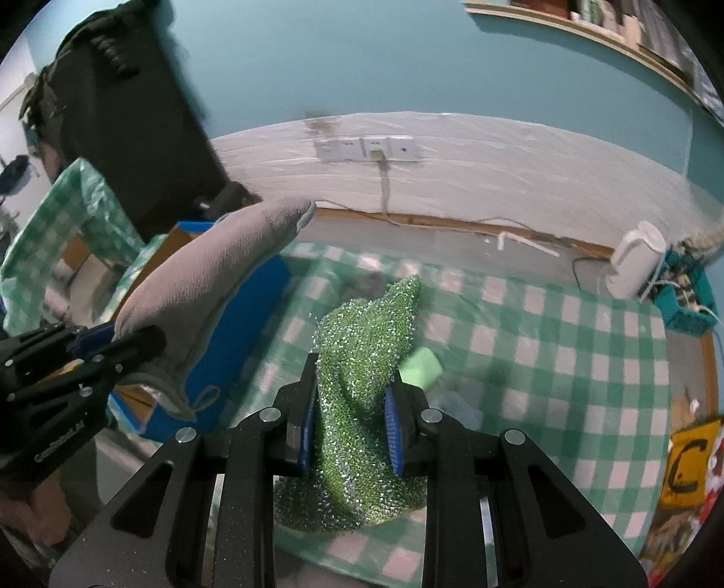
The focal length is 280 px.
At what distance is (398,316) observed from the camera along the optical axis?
0.125 metres

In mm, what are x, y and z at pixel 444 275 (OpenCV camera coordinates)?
(127, -23, 364)

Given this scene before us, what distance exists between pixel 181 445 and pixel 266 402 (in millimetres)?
271

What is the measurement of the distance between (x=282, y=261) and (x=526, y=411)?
1.288ft

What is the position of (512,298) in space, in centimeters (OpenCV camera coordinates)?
(21.5, 0.8, 32.5)

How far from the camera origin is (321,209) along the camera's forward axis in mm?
1103

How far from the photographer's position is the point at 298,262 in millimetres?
443

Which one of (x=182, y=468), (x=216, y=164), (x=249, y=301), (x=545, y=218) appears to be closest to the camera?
(x=182, y=468)

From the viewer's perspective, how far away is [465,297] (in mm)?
347

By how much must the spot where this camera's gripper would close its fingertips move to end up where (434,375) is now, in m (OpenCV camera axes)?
(0.095, 0.058, 0.171)

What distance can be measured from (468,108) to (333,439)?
2.589 ft

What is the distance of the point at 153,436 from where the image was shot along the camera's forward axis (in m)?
0.225

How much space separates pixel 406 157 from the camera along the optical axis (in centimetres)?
78.1

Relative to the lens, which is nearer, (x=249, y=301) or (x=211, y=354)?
(x=211, y=354)

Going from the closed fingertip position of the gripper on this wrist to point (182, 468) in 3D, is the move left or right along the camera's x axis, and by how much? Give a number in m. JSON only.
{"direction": "left", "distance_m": 0.045}

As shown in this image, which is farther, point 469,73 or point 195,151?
point 195,151

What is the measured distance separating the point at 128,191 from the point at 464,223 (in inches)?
46.96

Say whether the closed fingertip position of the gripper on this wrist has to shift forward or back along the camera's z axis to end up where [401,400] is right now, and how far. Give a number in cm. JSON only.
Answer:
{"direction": "back", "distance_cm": 4.0}

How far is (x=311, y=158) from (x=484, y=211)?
2.059 ft

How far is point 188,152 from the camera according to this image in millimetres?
882

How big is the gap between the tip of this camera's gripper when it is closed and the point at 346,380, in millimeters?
21

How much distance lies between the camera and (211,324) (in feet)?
0.576

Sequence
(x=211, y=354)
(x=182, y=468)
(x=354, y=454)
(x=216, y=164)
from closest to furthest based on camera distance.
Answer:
(x=182, y=468) → (x=354, y=454) → (x=211, y=354) → (x=216, y=164)

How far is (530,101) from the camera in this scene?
470 millimetres

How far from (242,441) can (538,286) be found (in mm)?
383

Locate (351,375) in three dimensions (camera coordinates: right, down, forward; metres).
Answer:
(0.001, 0.034, 0.110)

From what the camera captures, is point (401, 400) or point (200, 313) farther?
point (200, 313)
